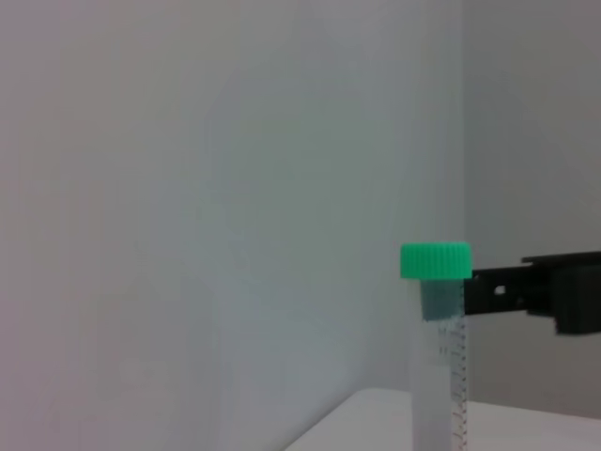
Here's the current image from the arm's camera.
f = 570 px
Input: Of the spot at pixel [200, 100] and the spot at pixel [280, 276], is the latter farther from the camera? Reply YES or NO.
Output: YES
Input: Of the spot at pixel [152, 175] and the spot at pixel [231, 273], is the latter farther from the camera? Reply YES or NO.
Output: YES
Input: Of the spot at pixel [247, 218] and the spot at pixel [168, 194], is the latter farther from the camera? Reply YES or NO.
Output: NO
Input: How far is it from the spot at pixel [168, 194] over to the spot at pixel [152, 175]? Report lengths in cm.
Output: roughly 1.9 centimeters
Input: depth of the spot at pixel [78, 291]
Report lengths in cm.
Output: roughly 32.2 centimeters
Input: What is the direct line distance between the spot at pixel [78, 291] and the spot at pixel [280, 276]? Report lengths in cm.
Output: roughly 20.2 centimeters
